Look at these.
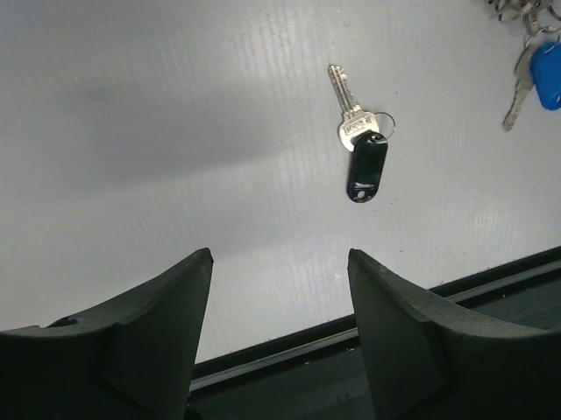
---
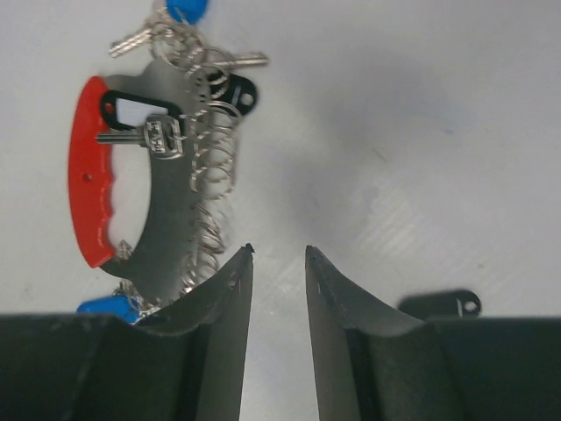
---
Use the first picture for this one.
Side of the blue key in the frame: right.
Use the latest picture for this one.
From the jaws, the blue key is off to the left as seen in the photo.
